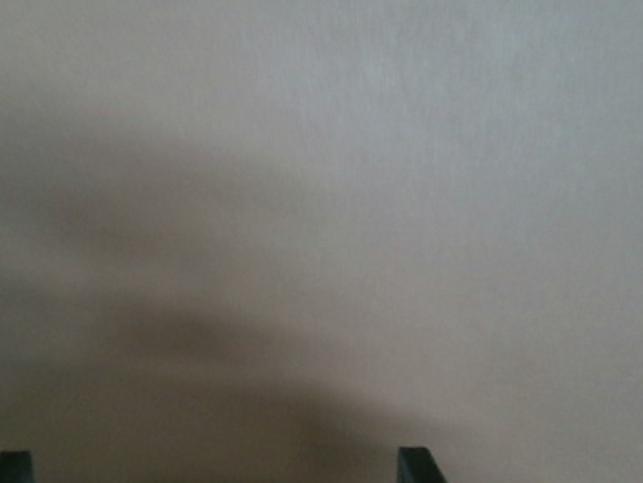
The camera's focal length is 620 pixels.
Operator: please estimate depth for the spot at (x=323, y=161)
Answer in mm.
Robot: 249
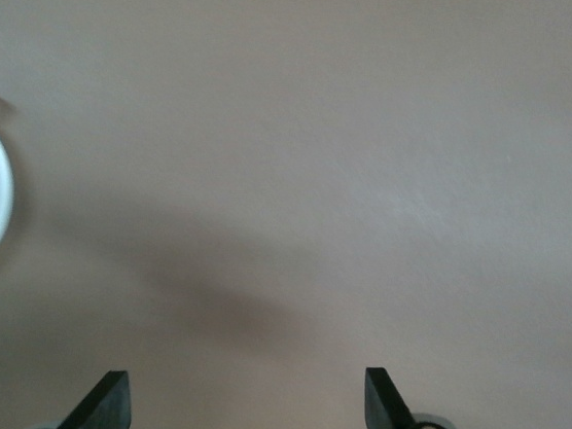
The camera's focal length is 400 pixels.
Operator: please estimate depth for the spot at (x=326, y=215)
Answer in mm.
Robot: 312
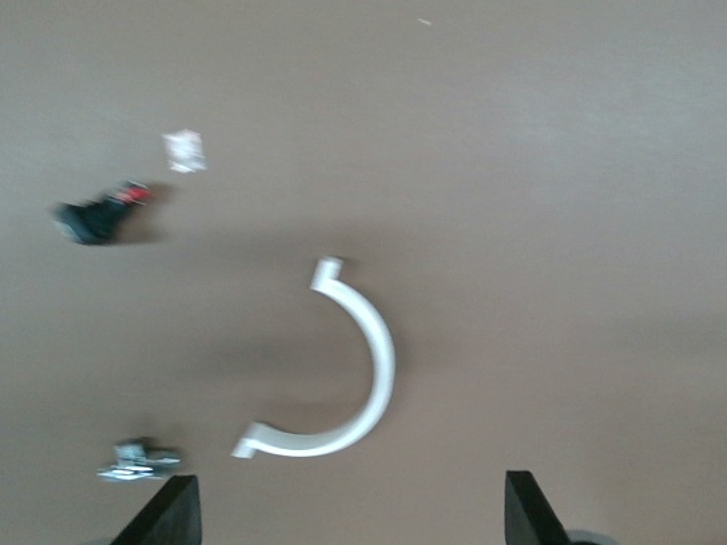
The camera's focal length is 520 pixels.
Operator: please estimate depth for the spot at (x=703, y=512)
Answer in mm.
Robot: 434
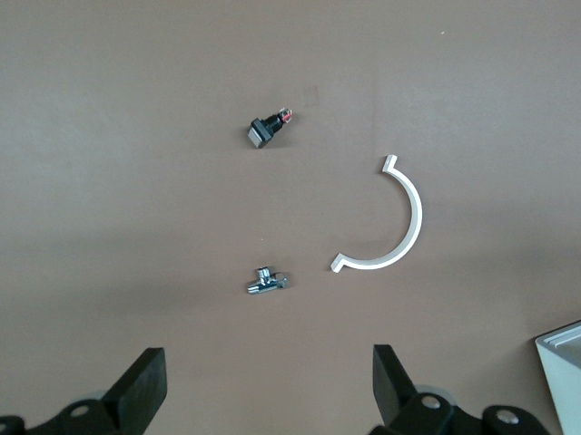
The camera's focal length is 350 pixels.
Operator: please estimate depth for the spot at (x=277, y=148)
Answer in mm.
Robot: 515
